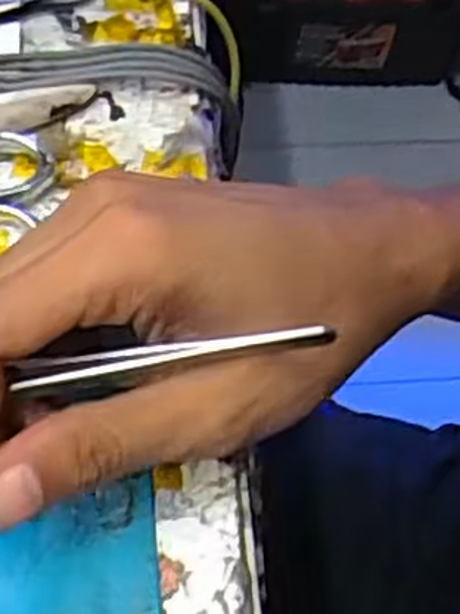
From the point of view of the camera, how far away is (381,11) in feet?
4.346

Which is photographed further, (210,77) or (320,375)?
(210,77)

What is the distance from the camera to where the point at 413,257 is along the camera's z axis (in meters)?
0.256

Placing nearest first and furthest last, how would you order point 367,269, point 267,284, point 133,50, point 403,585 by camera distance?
point 267,284
point 367,269
point 133,50
point 403,585

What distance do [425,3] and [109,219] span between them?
1218mm

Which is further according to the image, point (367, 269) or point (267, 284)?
point (367, 269)

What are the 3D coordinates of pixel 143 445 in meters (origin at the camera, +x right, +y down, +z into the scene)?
(-0.019, 0.030, 0.215)

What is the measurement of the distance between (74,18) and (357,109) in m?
1.173

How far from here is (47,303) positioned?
0.669 feet

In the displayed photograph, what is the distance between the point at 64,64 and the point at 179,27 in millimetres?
53

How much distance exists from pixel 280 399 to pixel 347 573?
31.0cm

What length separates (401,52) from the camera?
141.4 centimetres

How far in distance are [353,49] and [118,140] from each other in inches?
45.63

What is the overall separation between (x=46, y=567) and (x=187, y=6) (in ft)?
0.691

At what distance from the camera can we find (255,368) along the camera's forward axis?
225 mm

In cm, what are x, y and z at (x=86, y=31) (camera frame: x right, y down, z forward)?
(-5.2, -10.0, 33.6)

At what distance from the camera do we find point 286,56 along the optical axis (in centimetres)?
140.8

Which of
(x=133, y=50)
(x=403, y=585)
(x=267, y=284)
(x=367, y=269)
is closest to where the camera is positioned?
(x=267, y=284)

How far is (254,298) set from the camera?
221 millimetres

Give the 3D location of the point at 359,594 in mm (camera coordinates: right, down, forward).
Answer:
(66, 146, 510)

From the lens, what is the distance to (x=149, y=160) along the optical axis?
30.8 cm

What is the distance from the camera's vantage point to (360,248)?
247mm

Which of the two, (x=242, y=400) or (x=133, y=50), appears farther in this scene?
(x=133, y=50)
